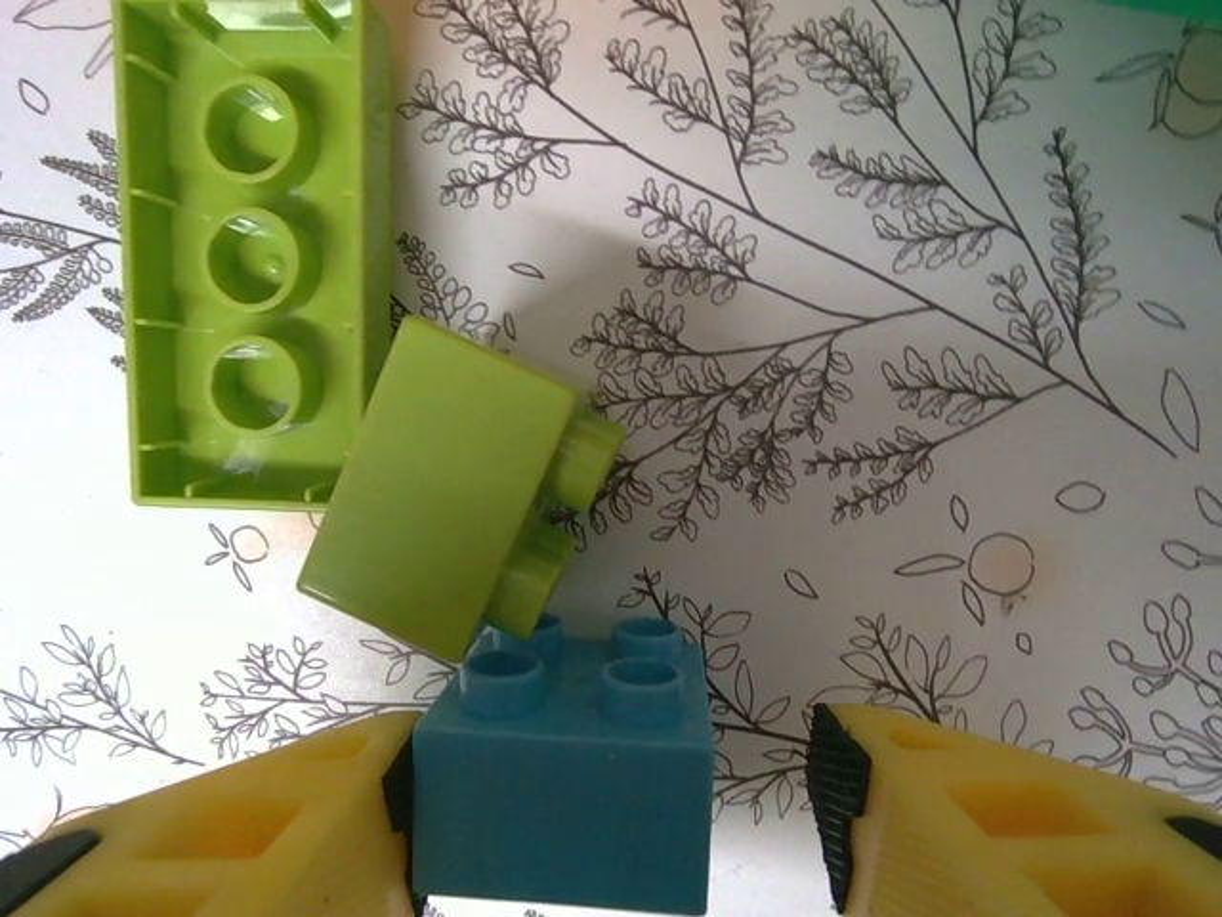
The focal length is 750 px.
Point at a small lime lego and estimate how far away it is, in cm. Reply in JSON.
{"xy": [449, 501], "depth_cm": 7.5}
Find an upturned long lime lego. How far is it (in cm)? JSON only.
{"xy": [251, 251], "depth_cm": 9.8}
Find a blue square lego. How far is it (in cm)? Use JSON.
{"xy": [564, 784], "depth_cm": 7.8}
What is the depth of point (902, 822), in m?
0.07
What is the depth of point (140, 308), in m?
0.10
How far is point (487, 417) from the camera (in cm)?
7.4
